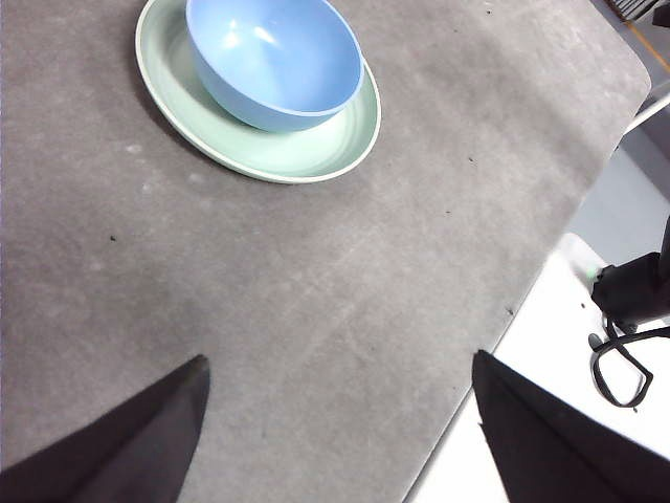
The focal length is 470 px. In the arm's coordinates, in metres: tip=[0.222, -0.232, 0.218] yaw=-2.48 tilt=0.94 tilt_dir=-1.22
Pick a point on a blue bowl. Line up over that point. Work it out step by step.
Blue bowl: at (280, 62)
Going straight down, the gripper lands at: (215, 456)
Gap right in the image: about 0.010 m
Gap up in the image: about 0.315 m
Image right, in the arm's axes = (cos(yaw), sin(yaw)) = (cos(-2.48), sin(-2.48)) = (-0.789, -0.614)
Image up, in the arm's axes = (-sin(yaw), cos(yaw)) = (0.614, -0.789)
Move = gap right * image right + gap up * image up = 0.010 * (-0.789, -0.614) + 0.315 * (0.614, -0.789) = (0.186, -0.255) m
Goal = tip + move = (0.222, -0.232) + (0.186, -0.255) = (0.408, -0.487) m
Distance to move = sqrt(0.186^2 + (-0.255)^2) = 0.316 m
Lined up before moving (within 0.02 m)? 0.316 >= 0.02, so no
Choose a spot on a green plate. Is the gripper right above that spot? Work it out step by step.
Green plate: at (317, 154)
Going straight down, the gripper lands at: (215, 456)
Gap right in the image: about 0.051 m
Gap up in the image: about 0.234 m
Image right, in the arm's axes = (cos(yaw), sin(yaw)) = (cos(-2.48), sin(-2.48)) = (-0.789, -0.614)
Image up, in the arm's axes = (-sin(yaw), cos(yaw)) = (0.614, -0.789)
Move = gap right * image right + gap up * image up = 0.051 * (-0.789, -0.614) + 0.234 * (0.614, -0.789) = (0.103, -0.216) m
Goal = tip + move = (0.222, -0.232) + (0.103, -0.216) = (0.325, -0.448) m
Distance to move = sqrt(0.103^2 + (-0.216)^2) = 0.239 m
Lined up (within 0.02 m)? 0.239 >= 0.02, so no
